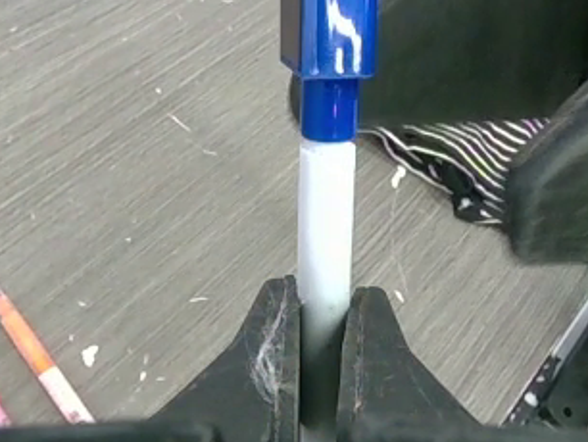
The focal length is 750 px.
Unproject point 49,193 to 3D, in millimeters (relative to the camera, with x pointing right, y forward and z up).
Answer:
(-133, 414, 15)

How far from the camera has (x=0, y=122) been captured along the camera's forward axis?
423 millimetres

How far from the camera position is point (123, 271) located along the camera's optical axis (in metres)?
0.408

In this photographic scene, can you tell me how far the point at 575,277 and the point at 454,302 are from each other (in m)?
0.105

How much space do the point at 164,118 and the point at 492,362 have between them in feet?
0.823

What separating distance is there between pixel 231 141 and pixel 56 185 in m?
0.109

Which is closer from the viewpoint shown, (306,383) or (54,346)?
(306,383)

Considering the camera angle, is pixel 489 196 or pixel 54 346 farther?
pixel 489 196

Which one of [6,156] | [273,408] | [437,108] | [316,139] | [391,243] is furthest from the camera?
[391,243]

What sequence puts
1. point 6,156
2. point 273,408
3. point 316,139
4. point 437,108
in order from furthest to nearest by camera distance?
1. point 6,156
2. point 437,108
3. point 316,139
4. point 273,408

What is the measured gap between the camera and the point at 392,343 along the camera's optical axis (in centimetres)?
11.0

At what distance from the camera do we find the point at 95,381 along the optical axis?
0.378 meters

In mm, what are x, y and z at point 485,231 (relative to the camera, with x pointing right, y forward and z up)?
(130, 506, -7)

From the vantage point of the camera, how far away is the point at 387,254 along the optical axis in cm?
47.1

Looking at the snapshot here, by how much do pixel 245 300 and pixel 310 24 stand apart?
0.330m

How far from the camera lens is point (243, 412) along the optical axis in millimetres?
85

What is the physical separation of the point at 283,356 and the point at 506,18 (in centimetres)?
9.6

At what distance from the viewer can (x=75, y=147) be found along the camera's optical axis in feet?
1.414

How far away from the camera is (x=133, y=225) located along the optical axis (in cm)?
42.2

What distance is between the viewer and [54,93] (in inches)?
17.40

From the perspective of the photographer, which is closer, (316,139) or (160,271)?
(316,139)

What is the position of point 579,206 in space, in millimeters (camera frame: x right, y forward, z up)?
(34, 88, 2)

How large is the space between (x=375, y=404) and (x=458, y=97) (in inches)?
3.67
